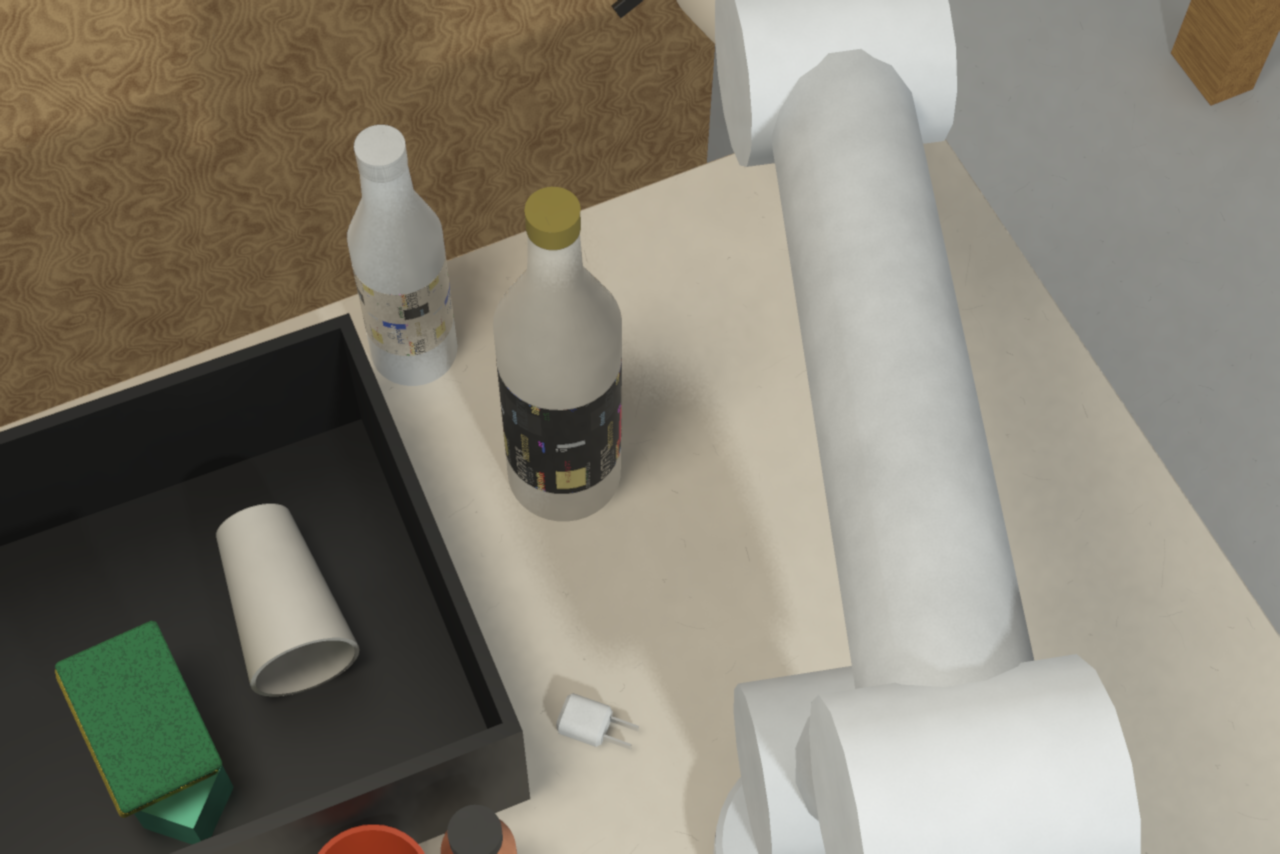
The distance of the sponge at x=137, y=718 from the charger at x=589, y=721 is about 0.27 m.
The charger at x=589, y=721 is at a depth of 1.21 m.
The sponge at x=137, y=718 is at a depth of 1.12 m.
